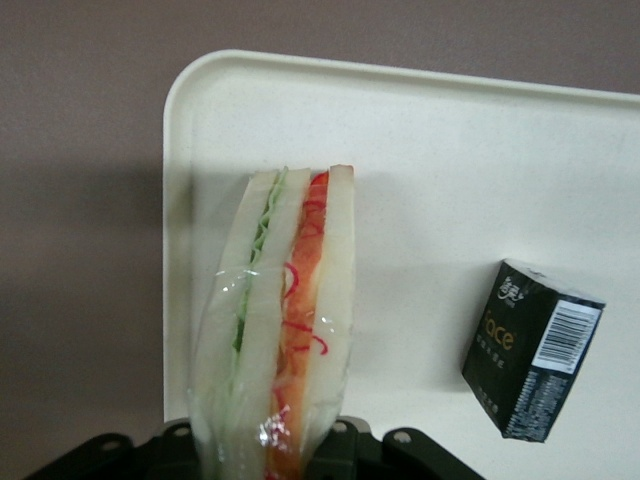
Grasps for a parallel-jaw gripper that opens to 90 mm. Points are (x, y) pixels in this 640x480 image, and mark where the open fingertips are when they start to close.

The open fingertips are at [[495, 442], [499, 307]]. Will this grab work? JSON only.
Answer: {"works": false, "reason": "finger_hits_object"}

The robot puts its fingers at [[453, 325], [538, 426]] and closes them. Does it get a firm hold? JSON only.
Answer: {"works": true}

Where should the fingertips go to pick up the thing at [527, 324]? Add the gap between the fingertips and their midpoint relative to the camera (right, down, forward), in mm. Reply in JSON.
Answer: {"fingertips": [[473, 409], [560, 267]], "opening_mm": 89, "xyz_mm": [102, 51, 205]}

